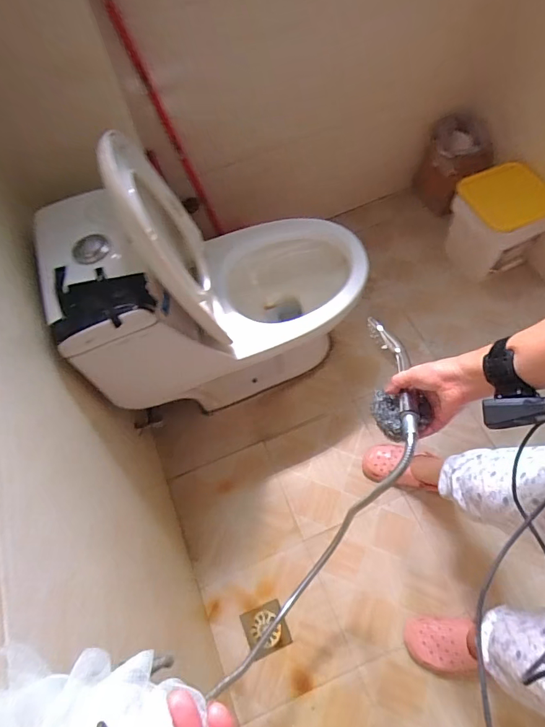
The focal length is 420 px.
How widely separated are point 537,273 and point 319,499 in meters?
0.963

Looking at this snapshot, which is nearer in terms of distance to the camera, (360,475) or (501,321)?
(360,475)

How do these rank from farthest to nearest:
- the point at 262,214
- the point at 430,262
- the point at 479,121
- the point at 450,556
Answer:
the point at 262,214 → the point at 430,262 → the point at 479,121 → the point at 450,556

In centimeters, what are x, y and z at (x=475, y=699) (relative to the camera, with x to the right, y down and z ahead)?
(44.4, 73.5, 92.1)

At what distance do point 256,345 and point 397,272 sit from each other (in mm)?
741

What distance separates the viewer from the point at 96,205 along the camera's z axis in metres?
0.801

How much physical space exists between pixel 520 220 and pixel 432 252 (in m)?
0.290

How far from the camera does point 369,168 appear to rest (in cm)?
151.2

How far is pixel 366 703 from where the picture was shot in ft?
3.129

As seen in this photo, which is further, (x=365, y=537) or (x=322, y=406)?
(x=322, y=406)

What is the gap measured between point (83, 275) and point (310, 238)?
57.3 cm

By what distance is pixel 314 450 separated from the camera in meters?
1.213

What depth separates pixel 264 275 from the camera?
1.150m

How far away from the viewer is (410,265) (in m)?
1.452

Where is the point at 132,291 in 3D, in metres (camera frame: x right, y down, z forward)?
(-0.246, -0.126, 0.739)

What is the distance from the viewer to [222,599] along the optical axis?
3.481 ft

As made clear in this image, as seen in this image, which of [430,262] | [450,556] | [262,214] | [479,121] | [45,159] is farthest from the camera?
[262,214]

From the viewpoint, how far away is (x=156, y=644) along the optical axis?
753 mm

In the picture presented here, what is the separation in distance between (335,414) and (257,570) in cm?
47.6

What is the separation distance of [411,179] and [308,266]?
0.773 meters

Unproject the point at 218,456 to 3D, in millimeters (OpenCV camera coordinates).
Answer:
(-155, 266, 1201)

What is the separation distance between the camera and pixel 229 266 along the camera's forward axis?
1129mm

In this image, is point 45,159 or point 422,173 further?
point 422,173
